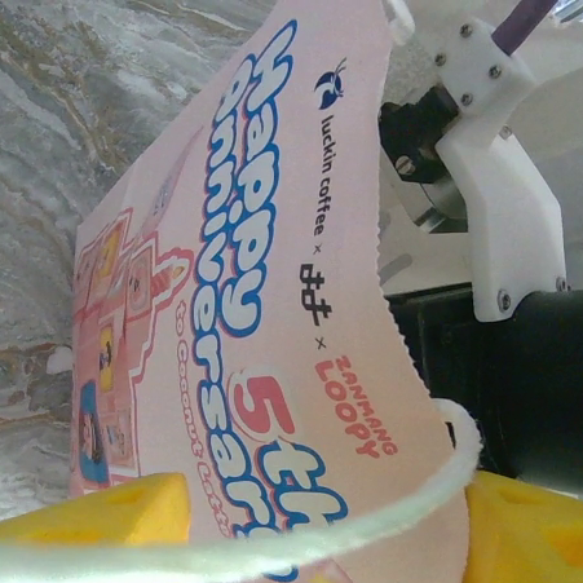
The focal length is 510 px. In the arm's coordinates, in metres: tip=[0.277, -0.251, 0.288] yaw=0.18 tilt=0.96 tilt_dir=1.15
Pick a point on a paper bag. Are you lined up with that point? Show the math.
Paper bag: at (243, 365)
Going straight down, the gripper lands at: (28, 474)
Error right in the picture ≈ -0.002 m
Error up in the picture ≈ 0.029 m
Picture right, in the arm's axes = (cos(yaw), sin(yaw)) = (cos(0.18), sin(0.18)) = (0.984, 0.179)
Picture up, in the arm's axes = (-sin(yaw), cos(yaw)) = (-0.179, 0.984)
Move = error right · picture right + error up · picture up = -0.002 · (0.984, 0.179) + 0.029 · (-0.179, 0.984) = (-0.007, 0.028) m
Goal = tip + move = (0.277, -0.251) + (-0.007, 0.028) = (0.270, -0.223) m
Length of the move = √((-0.007)² + 0.028²) = 0.029 m
Lined up (within 0.02 m)? 0.029 ≥ 0.02, so no
